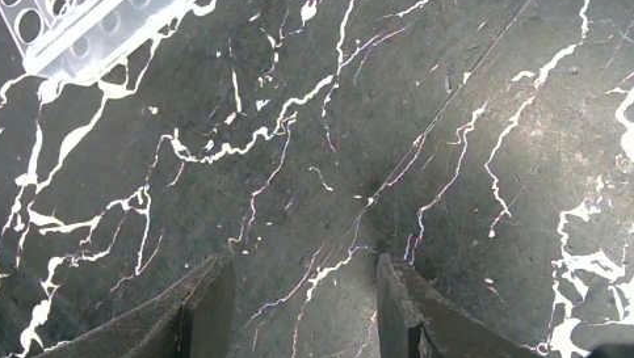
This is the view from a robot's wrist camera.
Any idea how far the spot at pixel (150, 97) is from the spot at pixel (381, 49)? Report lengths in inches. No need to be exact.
4 inches
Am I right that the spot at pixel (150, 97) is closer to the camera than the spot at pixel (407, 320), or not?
no
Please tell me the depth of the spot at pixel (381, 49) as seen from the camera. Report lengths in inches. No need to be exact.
9 inches
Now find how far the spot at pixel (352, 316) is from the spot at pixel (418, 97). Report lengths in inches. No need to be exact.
4 inches
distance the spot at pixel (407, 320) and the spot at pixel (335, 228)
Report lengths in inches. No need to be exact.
5 inches
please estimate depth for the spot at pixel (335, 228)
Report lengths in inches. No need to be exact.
9 inches
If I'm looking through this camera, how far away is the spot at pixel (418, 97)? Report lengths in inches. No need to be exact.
9 inches
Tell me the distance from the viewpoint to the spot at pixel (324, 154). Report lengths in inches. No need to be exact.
9 inches
